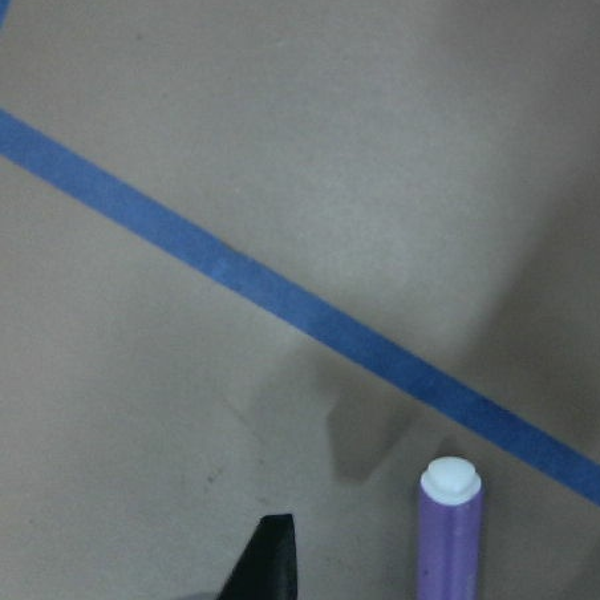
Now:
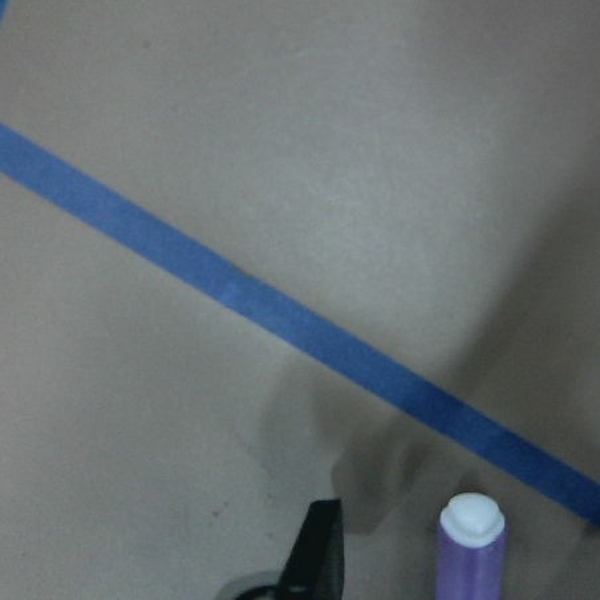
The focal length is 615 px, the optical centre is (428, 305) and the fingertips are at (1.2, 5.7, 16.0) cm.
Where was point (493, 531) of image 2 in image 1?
[470, 491]
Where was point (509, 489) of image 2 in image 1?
[484, 451]
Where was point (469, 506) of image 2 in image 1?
[447, 468]
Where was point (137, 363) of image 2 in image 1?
[135, 336]
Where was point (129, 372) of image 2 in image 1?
[127, 345]
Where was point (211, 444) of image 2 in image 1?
[204, 412]
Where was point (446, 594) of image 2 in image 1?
[428, 550]
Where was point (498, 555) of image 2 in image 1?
[475, 513]
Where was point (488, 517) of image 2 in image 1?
[465, 478]
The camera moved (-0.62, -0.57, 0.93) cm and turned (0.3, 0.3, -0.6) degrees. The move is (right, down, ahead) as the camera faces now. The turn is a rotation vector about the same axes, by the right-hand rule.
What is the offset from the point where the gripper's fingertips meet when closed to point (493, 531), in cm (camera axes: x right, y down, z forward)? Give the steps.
In image 1: (470, 491)
Lens distortion: small
Corrected for the turn = (470, 491) rotated by (-0.3, -0.3, 0.6) degrees = (465, 495)
Shift in y = 495 - 531 = -36 px
Pixels from centre = 495 - 305 = 190 px
Depth = (focal length * move down - pixels from centre * move ahead) / shift = (615 * (-0.57) - 190 * 0.93) / (-36) = (-350.55 - 176.7) / (-36) = -527.25 / (-36) = 14.6 cm
Right of the camera = (x - centre x) * depth / focal length = (493 - 428) * 14.6 / 615 = 1.5 cm
Down from the camera = (y - centre y) * depth / focal length = (531 - 305) * 14.6 / 615 = 5.4 cm
From the fingertips = (right, down, depth) - fingertips = (1.5, 5.4, 14.6) - (1.2, 5.7, 16.0) = (0.3, -0.3, -1.4) cm
Would closing now pinch that exact spot? yes
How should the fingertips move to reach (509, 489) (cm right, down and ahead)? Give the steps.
In image 1: (484, 451)
Lens distortion: small
Corrected for the turn = (484, 451) rotated by (-0.3, -0.3, 0.6) degrees = (479, 455)
Shift in y = 455 - 489 = -34 px
Pixels from centre = 455 - 305 = 150 px
Depth = (focal length * move down - pixels from centre * move ahead) / shift = (615 * (-0.57) - 150 * 0.93) / (-34) = (-350.55 - 139.5) / (-34) = -490.05 / (-34) = 14.4 cm
Right of the camera = (x - centre x) * depth / focal length = (509 - 428) * 14.4 / 615 = 1.9 cm
Down from the camera = (y - centre y) * depth / focal length = (489 - 305) * 14.4 / 615 = 4.3 cm
From the fingertips = (right, down, depth) - fingertips = (1.9, 4.3, 14.4) - (1.2, 5.7, 16.0) = (0.7, -1.4, -1.6) cm
Would closing now pinch that exact spot? maybe
